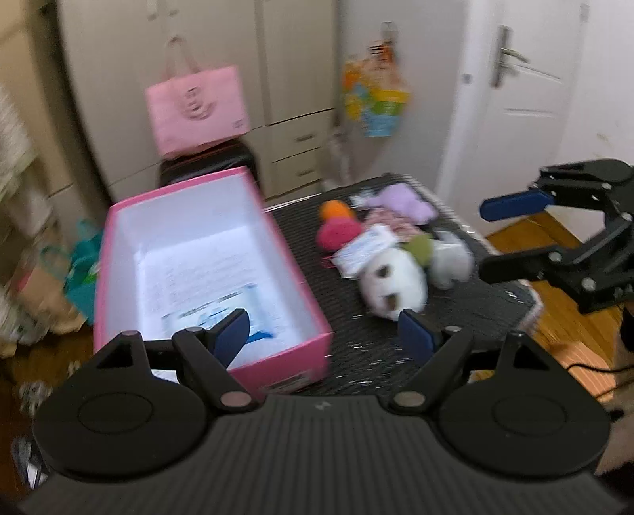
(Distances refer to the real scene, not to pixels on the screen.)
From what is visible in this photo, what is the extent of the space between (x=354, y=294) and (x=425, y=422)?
337 mm

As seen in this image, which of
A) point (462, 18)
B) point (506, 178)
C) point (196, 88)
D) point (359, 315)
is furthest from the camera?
point (506, 178)

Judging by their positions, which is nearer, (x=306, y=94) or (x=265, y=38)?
(x=265, y=38)

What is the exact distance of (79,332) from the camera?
96.6 cm

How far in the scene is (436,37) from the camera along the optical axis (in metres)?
0.682

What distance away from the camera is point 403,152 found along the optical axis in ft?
3.423

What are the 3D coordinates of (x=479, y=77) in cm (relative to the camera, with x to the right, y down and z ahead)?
(48.6, -51.6, 71.0)

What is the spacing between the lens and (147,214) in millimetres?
377

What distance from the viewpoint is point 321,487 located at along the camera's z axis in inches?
1.34

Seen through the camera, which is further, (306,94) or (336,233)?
(306,94)

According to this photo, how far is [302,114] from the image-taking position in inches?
48.52

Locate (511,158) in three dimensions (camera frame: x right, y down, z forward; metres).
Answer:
(0.817, -0.371, 1.045)

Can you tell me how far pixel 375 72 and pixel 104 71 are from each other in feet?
3.058

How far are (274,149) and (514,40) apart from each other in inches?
42.89

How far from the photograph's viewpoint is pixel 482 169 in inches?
39.38

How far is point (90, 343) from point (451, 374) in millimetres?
1416

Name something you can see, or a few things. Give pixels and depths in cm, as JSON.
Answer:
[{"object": "magenta ball", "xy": [337, 234], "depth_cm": 41.8}, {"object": "orange ball", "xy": [335, 208], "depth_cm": 45.7}, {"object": "white plush", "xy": [392, 285], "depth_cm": 32.3}, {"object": "purple plush", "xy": [400, 200], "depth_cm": 47.6}, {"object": "grey plush", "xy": [450, 258], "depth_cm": 36.5}, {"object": "open pink box", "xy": [119, 254], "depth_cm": 32.7}]

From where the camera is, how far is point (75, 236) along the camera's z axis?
0.984 meters
